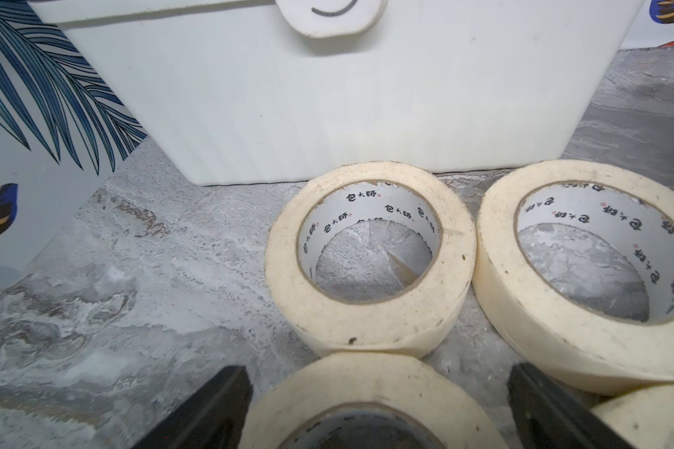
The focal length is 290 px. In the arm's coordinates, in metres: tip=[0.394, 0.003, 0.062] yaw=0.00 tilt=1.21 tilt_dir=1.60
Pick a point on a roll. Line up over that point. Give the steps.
Roll: pixel (373, 406)
Going straight down, the gripper lands at: (382, 396)
Error right in the image ≈ -0.003 m
Error up in the image ≈ -0.003 m
Image right, in the arm's axes = (cos(yaw), sin(yaw)) = (cos(0.00), sin(0.00)) = (1.000, 0.000)
Image up, in the arm's axes = (-sin(yaw), cos(yaw)) = (0.000, 1.000)
Move = error right · image right + error up · image up = -0.003 · (1.000, 0.000) + (-0.003) · (0.000, 1.000) = (-0.003, -0.003) m
Goal = tip + move = (0.394, 0.003) + (-0.003, -0.003) = (0.391, 0.000) m
Length of the move = √((-0.003)² + (-0.003)²) = 0.004 m
Already lined up (within 0.02 m)? 0.004 < 0.02, so yes
